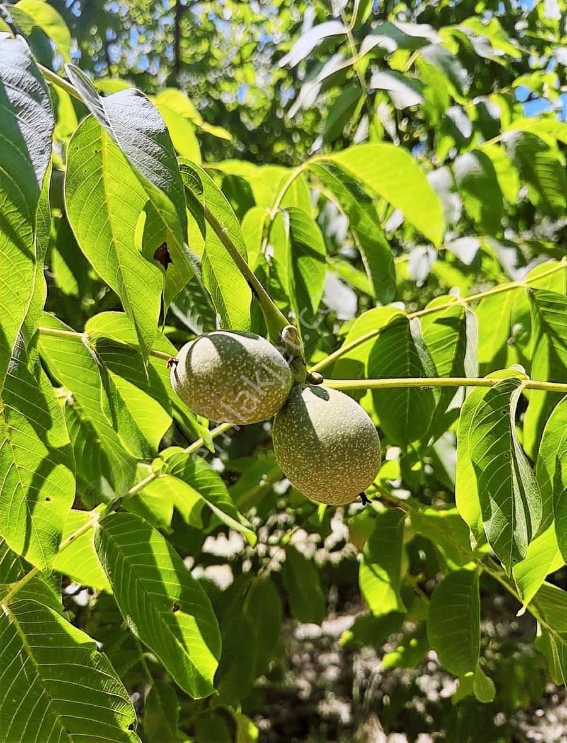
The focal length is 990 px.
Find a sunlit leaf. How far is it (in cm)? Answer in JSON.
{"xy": [497, 473], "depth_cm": 42.7}
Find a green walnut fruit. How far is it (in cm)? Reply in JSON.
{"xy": [232, 376], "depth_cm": 39.5}
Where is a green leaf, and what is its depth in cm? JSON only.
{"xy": [111, 223], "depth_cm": 39.7}
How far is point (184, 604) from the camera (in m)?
0.480
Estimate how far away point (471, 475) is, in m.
0.431
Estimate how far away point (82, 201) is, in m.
0.394
